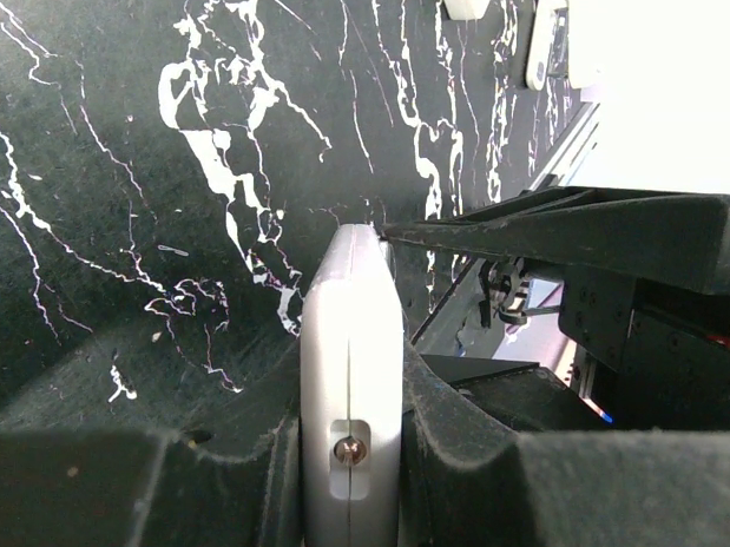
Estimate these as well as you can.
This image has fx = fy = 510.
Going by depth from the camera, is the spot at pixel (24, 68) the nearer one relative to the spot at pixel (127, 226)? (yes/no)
yes

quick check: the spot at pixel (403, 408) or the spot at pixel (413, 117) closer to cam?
The spot at pixel (403, 408) is closest.

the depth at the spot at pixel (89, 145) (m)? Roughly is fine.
The depth is 0.15 meters.

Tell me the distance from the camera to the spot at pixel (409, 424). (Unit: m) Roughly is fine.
Maybe 0.09 meters.

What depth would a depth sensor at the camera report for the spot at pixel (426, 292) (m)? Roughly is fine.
The depth is 0.36 meters.

